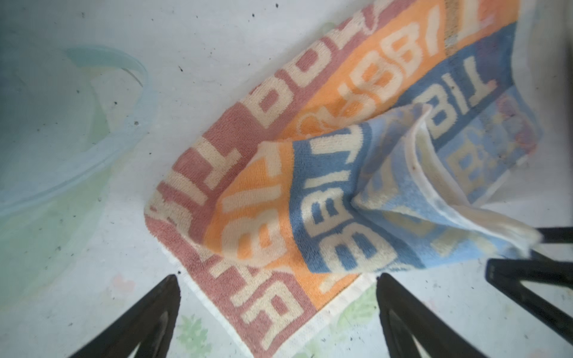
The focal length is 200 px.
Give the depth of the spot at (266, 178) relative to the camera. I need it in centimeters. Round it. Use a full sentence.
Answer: The z-distance from the camera to the spot at (266, 178) is 14 cm.
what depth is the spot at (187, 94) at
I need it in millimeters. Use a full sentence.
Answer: From the lens, the spot at (187, 94) is about 157 mm away.
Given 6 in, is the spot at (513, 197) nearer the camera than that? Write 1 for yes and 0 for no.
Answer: 0
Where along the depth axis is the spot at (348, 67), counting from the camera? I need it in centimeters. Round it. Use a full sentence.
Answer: The z-distance from the camera to the spot at (348, 67) is 18 cm.
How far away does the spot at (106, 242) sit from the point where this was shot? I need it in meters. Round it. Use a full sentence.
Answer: In camera coordinates, the spot at (106, 242) has a depth of 0.15 m.
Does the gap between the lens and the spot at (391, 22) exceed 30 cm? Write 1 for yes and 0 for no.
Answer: 0
